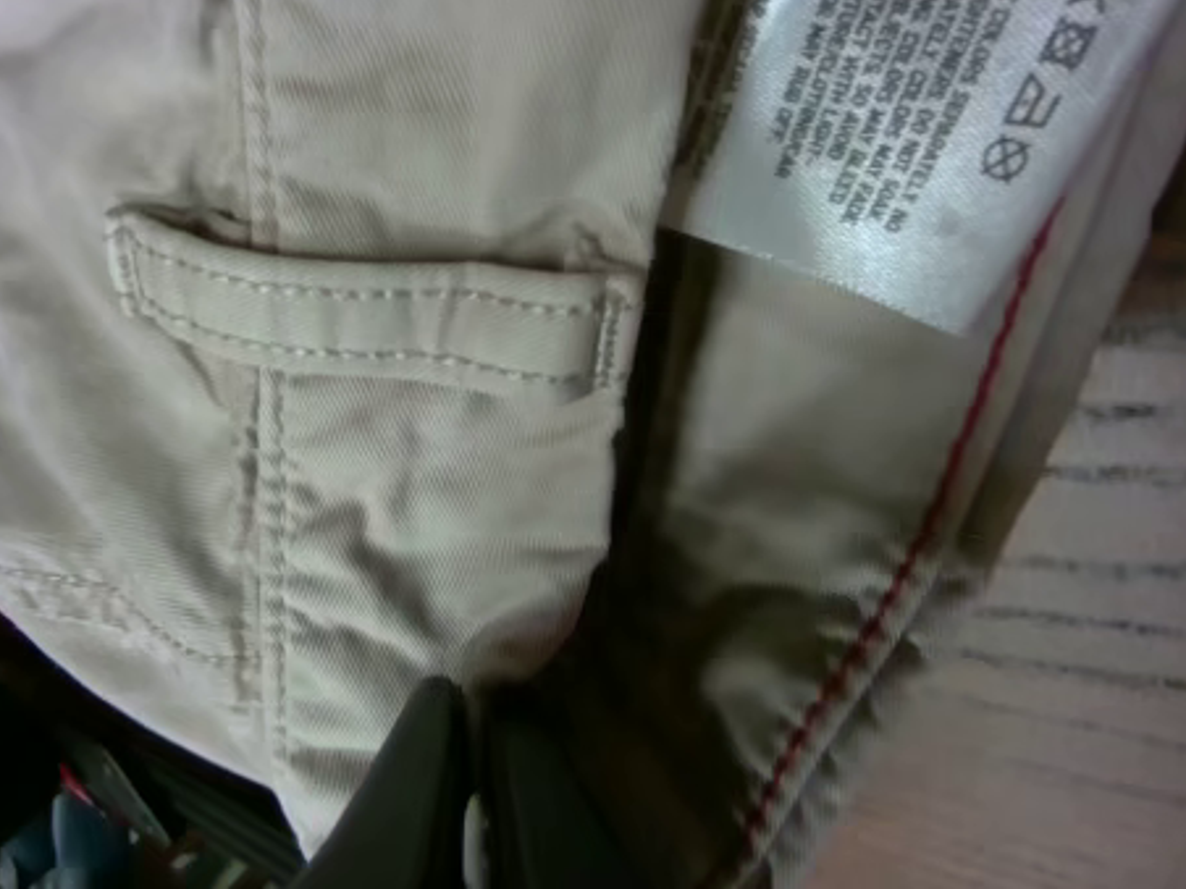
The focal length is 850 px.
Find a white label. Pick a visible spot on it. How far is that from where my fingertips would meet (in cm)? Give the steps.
Where the fingertips would meet: at (470, 726), depth ~ 9.5 cm
White label: at (914, 66), depth ~ 6.9 cm
Forward = object depth - fingertip depth = 6.9 - 9.5 = -2.6 cm
Right of the fingertips ~ 3.6 cm
Down from the fingertips ~ -6.3 cm
Total distance = sqrt(forward**2 + right**2 + down**2) = sqrt((-2.6)**2 + 3.6**2 + (-6.3)**2) = 7.7 cm
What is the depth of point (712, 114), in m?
0.079
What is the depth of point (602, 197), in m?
0.084
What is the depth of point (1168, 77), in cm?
6.8
